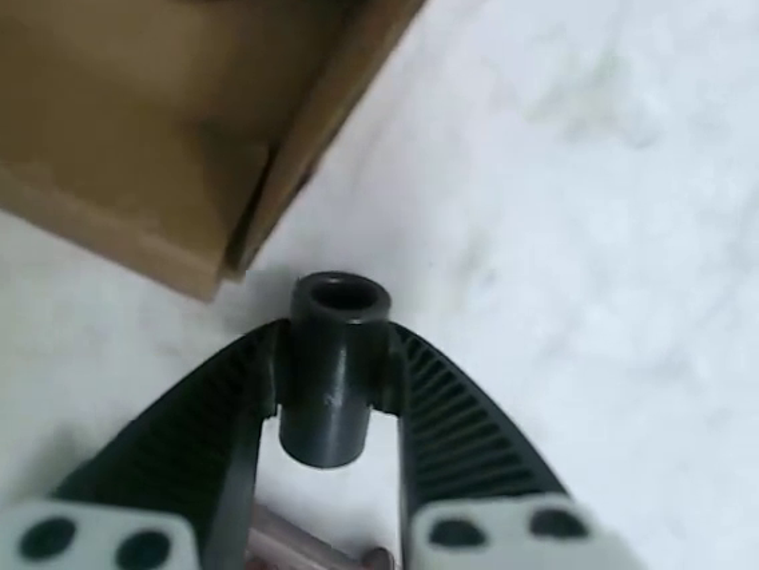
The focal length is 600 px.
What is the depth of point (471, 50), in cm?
10.0
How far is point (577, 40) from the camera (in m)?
0.099
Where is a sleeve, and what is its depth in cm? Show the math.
Position in the image: (334, 391)
Opposite edges: (338, 272), (338, 467)
Size in pixels = 467 − 272 = 195 px
Actual size ≈ 4.0 cm
Distance = focal length × actual size ÷ size in pixels = 600 × 4.0 ÷ 195 = 12.3 cm
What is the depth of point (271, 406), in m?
0.111
